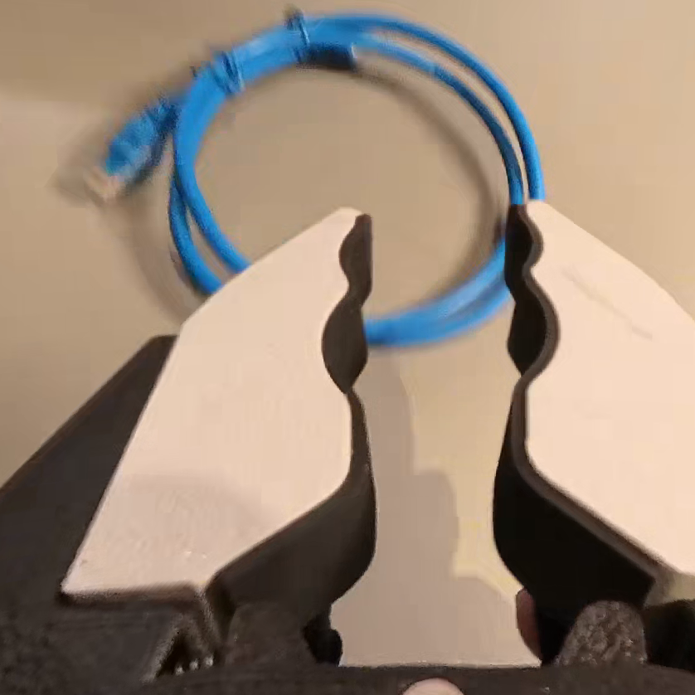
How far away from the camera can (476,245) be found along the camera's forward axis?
25.0 centimetres

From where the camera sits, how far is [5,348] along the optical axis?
21.9cm

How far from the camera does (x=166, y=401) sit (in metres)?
0.089

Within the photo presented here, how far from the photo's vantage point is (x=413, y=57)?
0.258 m

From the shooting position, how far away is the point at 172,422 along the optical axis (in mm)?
86
